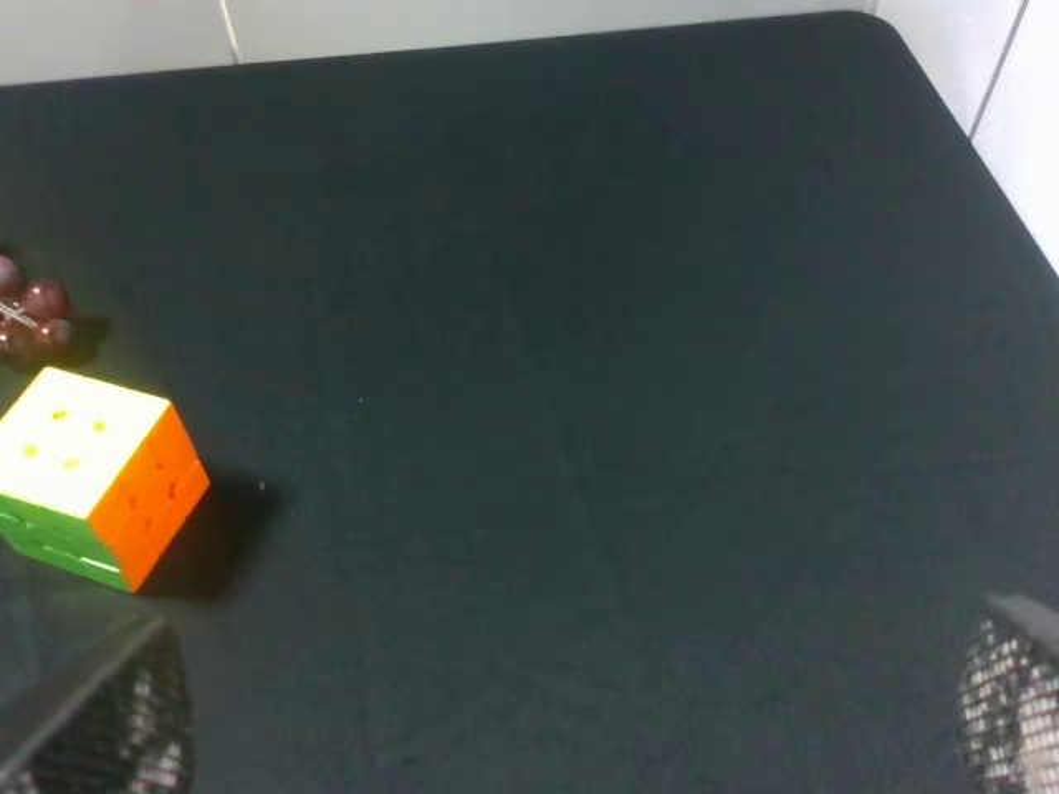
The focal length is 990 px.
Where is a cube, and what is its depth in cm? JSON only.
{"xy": [101, 470], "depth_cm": 36.9}
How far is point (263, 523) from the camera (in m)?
0.420
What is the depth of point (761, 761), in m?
0.358
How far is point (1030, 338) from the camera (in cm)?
48.4
